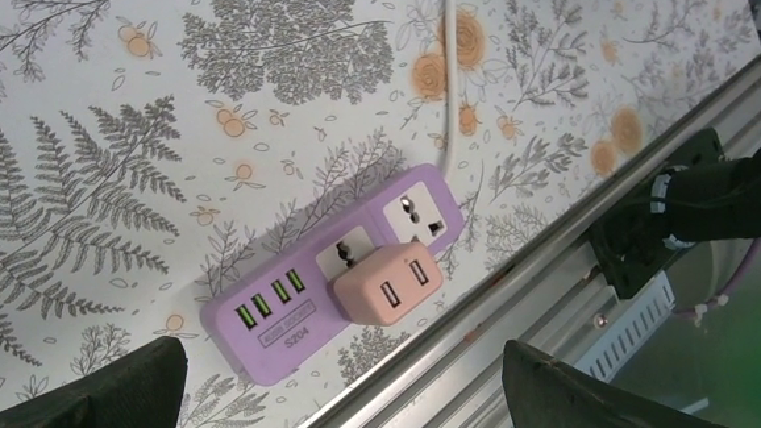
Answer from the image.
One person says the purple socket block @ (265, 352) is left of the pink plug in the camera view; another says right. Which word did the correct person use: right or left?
left

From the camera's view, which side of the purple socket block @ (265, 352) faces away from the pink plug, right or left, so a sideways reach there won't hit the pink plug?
left

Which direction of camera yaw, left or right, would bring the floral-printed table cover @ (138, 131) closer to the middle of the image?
left

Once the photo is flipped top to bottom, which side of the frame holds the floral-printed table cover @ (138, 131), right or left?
left

